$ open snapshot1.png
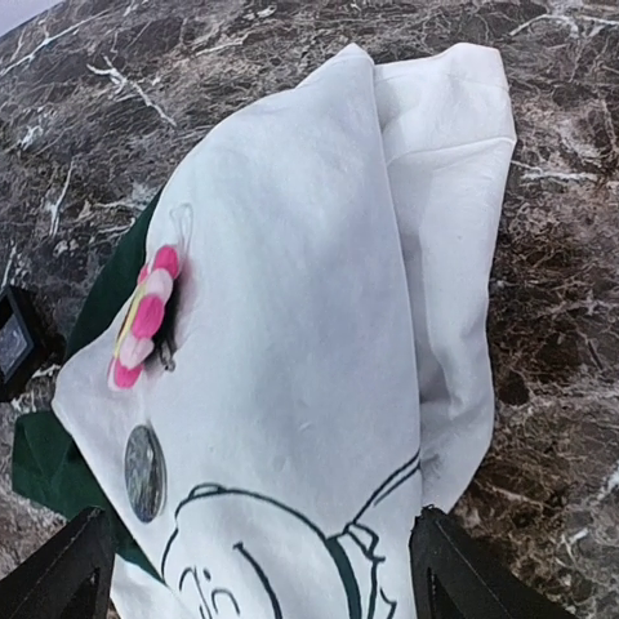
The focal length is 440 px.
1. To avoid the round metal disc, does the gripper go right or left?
right
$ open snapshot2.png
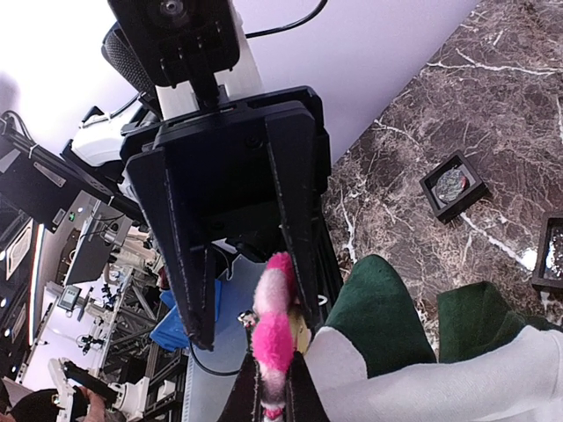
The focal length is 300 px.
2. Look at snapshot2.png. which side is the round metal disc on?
right
